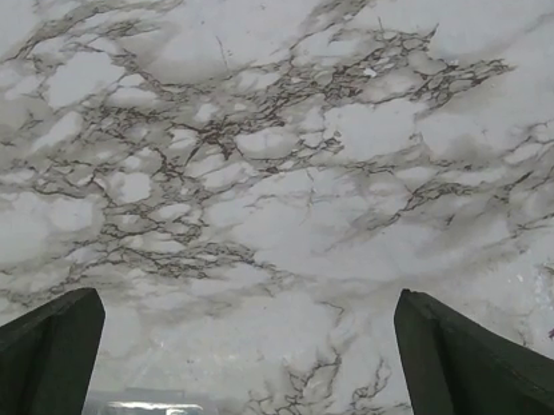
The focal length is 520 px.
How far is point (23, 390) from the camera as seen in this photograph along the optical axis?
0.101 meters

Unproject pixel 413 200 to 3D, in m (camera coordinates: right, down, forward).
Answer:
(0.082, -0.004, 0.318)

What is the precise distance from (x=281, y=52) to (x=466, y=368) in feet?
0.984

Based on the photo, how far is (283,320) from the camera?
30.1 cm

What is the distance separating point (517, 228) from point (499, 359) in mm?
237

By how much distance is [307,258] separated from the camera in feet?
1.025

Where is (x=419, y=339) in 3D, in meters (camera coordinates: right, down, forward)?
(0.036, 0.034, 0.132)

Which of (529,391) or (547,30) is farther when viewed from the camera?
(547,30)

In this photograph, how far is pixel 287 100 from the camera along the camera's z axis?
35.1 centimetres

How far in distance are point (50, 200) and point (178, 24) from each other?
0.155m

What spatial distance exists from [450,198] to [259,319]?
5.33 inches

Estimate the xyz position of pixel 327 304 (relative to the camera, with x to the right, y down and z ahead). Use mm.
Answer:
(29, 57, 301)

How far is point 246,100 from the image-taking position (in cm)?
35.5

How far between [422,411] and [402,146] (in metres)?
0.226

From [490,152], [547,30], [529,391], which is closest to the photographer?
[529,391]

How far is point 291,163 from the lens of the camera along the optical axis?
1.100 ft

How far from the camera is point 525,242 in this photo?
303 millimetres

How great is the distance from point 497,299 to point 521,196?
0.213 ft

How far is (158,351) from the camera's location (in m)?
0.302

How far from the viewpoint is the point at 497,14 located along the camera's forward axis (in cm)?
35.8

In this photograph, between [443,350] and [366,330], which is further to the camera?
[366,330]

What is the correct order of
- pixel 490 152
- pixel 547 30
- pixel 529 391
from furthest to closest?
pixel 547 30, pixel 490 152, pixel 529 391
